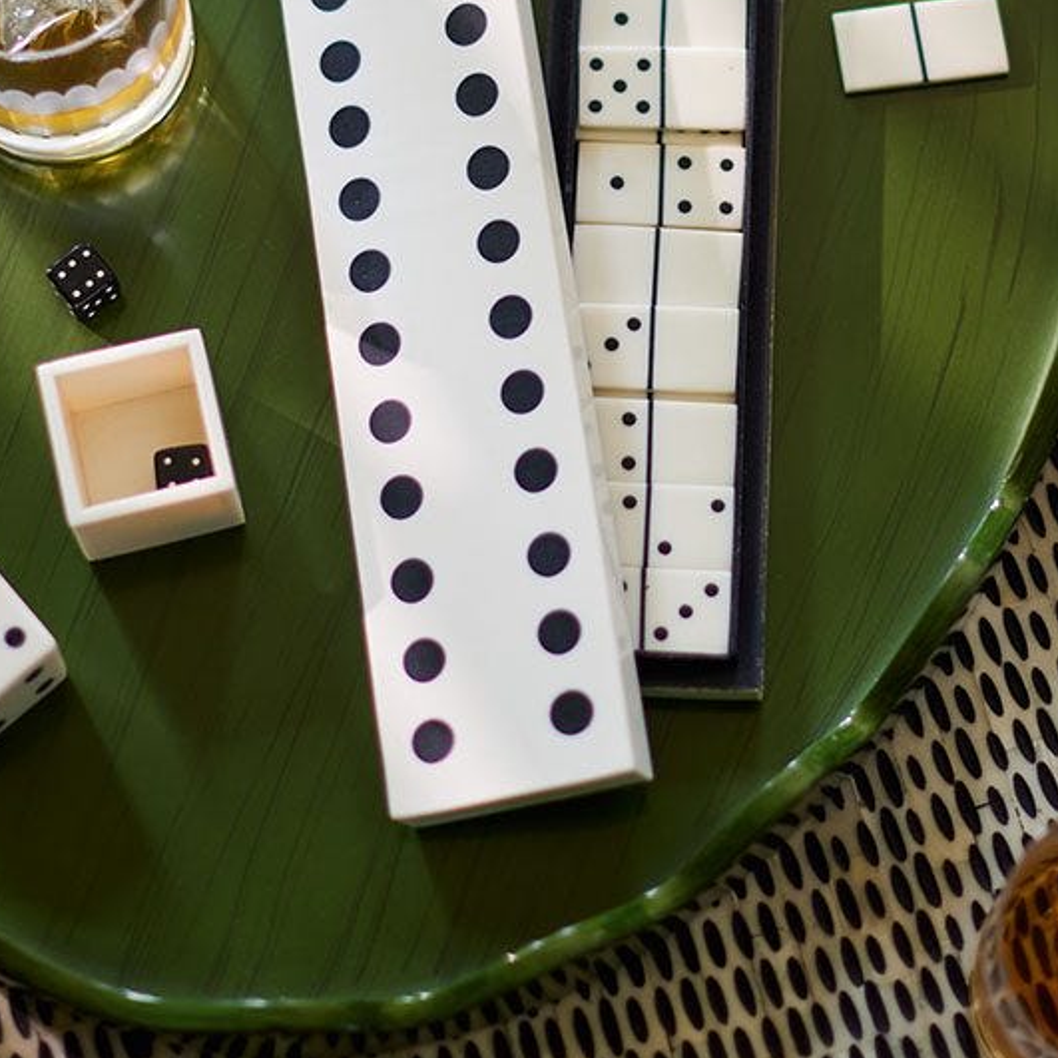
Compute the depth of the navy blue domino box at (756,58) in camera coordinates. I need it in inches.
around 41.5 inches
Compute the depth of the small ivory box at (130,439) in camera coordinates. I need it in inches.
around 40.0 inches
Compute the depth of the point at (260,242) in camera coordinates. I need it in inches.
around 40.9 inches
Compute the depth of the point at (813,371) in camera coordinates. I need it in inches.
around 40.8 inches
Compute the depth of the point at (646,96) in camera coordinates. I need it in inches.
around 41.3 inches
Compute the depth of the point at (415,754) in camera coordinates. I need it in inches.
around 38.6 inches
